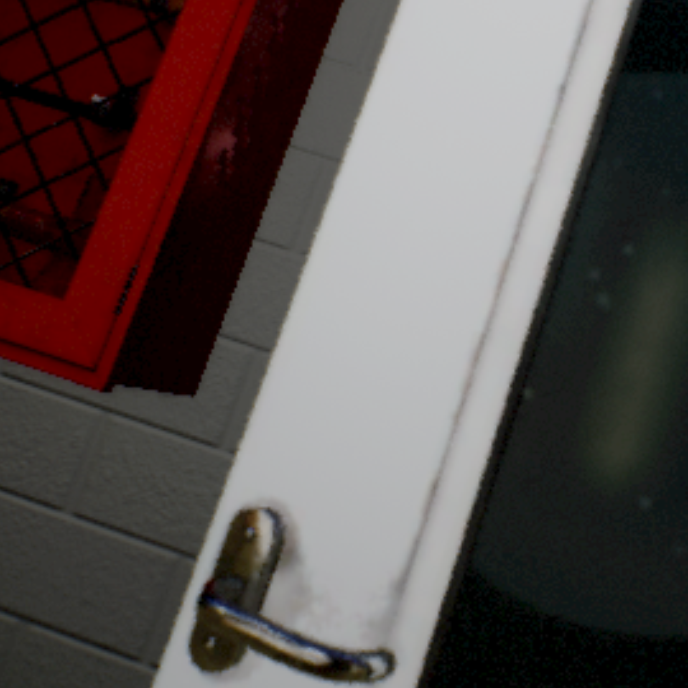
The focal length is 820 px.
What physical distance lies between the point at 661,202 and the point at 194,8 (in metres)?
0.75

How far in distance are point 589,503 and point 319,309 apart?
0.87ft

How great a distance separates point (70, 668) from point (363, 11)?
3.77ft

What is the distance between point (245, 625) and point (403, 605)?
4.4 inches

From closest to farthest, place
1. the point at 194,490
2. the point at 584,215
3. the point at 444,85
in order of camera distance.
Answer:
the point at 584,215, the point at 444,85, the point at 194,490

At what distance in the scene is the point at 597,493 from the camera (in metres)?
0.58

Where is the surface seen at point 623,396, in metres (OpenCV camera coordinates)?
(0.21, 0.04, 0.58)

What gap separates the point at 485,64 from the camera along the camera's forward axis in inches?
26.1

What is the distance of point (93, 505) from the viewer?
137cm

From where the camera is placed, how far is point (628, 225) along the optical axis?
61cm

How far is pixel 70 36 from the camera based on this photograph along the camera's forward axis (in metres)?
1.48

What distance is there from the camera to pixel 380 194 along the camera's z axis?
26.8 inches

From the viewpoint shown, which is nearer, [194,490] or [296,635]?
[296,635]

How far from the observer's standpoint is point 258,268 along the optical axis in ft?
4.48

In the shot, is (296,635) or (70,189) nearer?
(296,635)

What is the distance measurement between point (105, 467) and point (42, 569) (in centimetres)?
18

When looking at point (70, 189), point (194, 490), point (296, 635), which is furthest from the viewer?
point (70, 189)

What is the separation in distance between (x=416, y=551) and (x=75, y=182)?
3.47ft

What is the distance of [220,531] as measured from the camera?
0.68m

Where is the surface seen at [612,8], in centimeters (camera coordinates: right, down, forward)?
(21, -27, 61)

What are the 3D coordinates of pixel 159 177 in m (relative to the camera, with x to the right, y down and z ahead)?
(-0.23, -0.22, 1.09)

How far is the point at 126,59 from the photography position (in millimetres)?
1453
